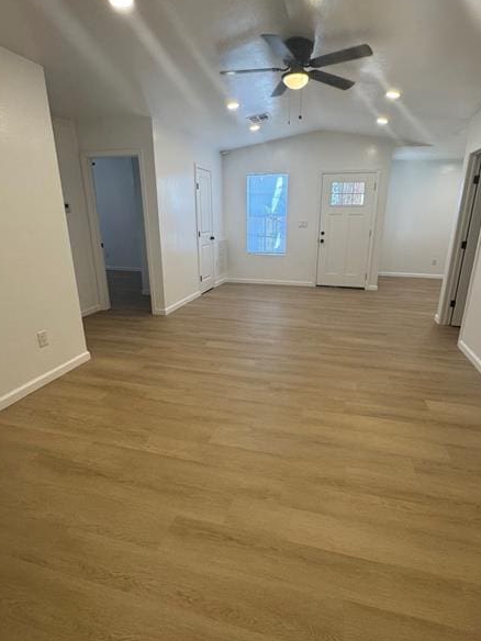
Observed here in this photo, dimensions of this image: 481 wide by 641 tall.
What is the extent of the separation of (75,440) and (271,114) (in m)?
4.48

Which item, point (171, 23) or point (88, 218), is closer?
point (171, 23)

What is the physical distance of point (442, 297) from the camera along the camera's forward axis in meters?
4.42

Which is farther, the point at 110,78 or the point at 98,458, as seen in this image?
the point at 110,78

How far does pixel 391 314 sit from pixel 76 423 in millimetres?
4218

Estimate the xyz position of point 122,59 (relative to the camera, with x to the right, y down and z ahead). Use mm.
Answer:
(-923, -2056, 2711)

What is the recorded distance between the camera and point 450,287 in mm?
4256

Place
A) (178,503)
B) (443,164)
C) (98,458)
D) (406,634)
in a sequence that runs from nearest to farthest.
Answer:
(406,634) < (178,503) < (98,458) < (443,164)

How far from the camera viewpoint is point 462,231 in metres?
4.02

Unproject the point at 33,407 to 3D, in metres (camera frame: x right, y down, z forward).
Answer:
(-1.56, 0.66, 2.66)

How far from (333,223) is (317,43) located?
150 inches

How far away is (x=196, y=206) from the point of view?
18.1 ft

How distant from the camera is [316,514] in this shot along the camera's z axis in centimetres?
167

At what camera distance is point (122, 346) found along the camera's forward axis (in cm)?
381

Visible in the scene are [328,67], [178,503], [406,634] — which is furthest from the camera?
[328,67]

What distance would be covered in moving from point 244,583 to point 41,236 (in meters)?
2.80

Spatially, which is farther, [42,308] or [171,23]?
[42,308]

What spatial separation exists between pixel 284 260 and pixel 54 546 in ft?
19.1

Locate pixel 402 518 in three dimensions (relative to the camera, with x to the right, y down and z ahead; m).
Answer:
(0.79, 0.97, 1.64)

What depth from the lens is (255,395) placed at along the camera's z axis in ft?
9.10

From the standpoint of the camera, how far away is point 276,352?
3.60 m

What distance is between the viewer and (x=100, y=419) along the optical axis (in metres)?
2.49

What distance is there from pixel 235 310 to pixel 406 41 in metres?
3.56
